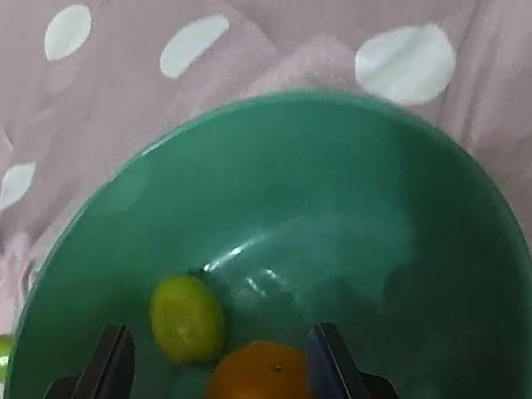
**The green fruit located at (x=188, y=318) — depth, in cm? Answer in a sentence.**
The green fruit located at (x=188, y=318) appears at a camera distance of 21.7 centimeters.

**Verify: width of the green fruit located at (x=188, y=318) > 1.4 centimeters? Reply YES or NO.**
YES

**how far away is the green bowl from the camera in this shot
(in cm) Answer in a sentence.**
The camera is separated from the green bowl by 22.6 centimeters.

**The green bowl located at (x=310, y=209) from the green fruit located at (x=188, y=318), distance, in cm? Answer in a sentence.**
The green fruit located at (x=188, y=318) lies at a distance from the green bowl located at (x=310, y=209) of about 7.6 centimeters.

